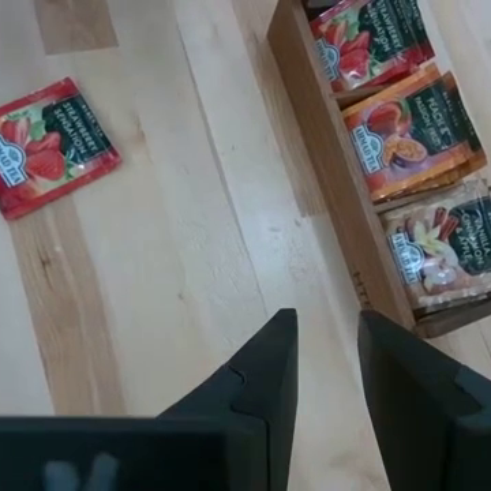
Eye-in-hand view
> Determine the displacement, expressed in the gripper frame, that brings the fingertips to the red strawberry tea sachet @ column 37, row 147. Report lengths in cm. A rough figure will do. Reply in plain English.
To land the fingertips on the red strawberry tea sachet @ column 37, row 147, translate the gripper 16 centimetres left, 2 centimetres up and 17 centimetres forward.
